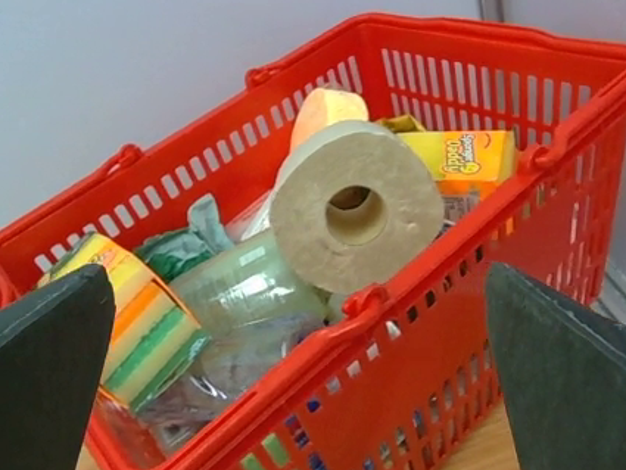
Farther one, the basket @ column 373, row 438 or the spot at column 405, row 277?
The basket @ column 373, row 438 is farther.
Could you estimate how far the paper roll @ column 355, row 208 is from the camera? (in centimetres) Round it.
The depth is 43 centimetres.
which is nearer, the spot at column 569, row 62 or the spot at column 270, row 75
The spot at column 569, row 62 is closer to the camera.
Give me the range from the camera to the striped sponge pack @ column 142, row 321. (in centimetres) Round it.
About 41 centimetres.
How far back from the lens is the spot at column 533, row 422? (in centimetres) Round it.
I'd estimate 12 centimetres.
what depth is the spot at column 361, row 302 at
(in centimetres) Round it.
Estimated at 32 centimetres.
